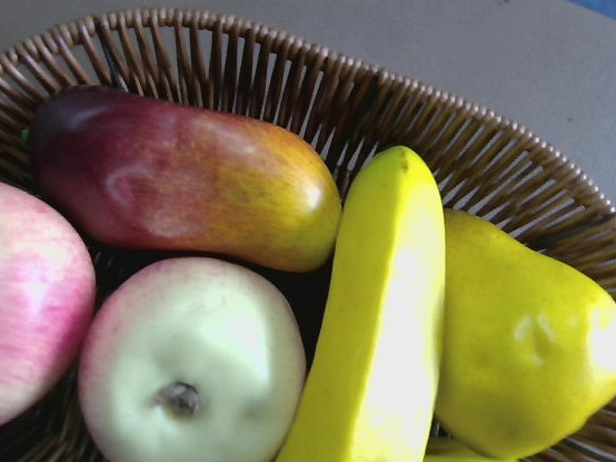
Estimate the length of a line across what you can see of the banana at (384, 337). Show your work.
Real size ≈ 3.7 cm
Edges: (323, 319), (439, 354)
Size in pixels = sqrt((439 - 323)^2 + (354 - 319)^2) = 121 px
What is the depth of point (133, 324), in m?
0.155
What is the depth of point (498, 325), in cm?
16.6
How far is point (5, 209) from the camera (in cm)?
15.6
